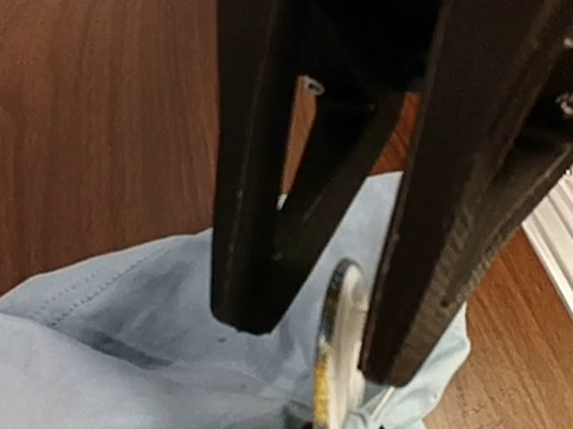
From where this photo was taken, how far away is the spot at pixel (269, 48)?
3.1 in.
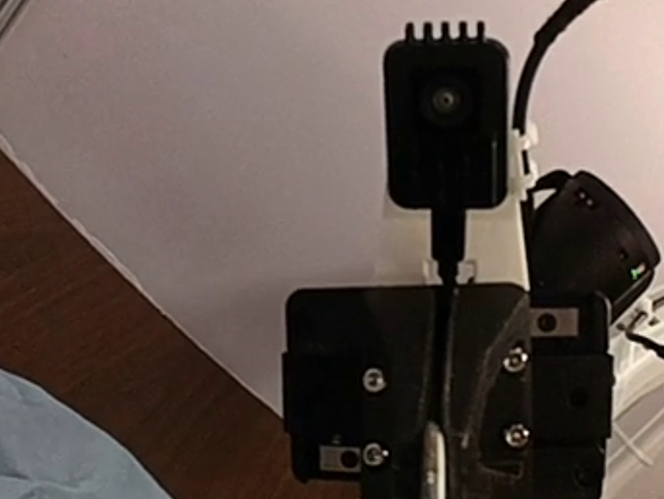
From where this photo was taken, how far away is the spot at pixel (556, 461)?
7.0 in.
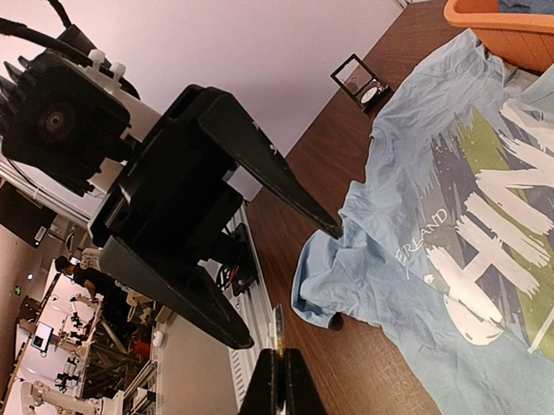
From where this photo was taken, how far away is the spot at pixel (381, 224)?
11.9 in.
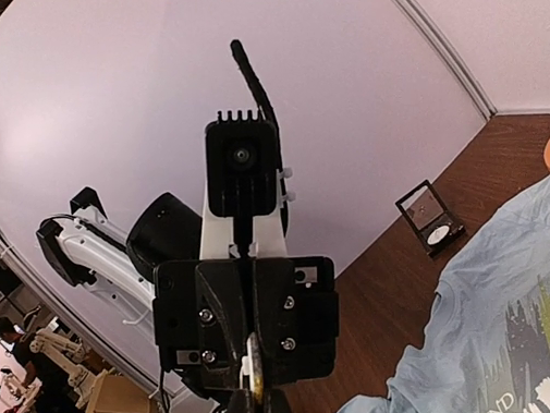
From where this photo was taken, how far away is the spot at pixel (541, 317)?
11.8 in.
